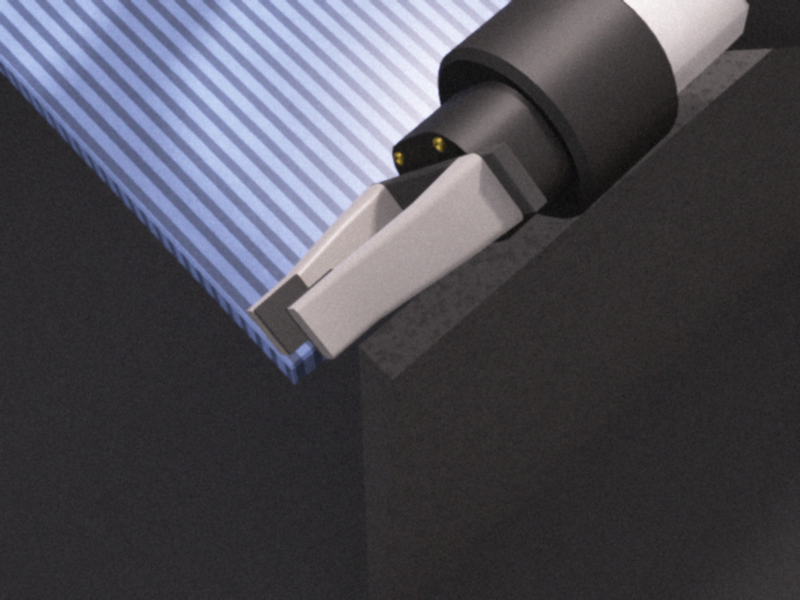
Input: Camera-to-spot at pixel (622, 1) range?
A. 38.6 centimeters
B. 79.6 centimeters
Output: A. 38.6 centimeters
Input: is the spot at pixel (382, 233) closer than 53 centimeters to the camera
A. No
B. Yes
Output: B. Yes
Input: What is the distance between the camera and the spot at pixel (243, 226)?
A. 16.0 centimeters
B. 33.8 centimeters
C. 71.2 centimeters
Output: C. 71.2 centimeters
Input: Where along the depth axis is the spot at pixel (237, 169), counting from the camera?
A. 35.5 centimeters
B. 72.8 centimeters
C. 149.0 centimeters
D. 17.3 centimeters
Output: B. 72.8 centimeters
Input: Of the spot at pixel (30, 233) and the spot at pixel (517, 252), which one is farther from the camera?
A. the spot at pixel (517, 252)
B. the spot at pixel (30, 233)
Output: B. the spot at pixel (30, 233)
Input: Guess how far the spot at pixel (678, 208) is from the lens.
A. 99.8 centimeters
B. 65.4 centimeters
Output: B. 65.4 centimeters
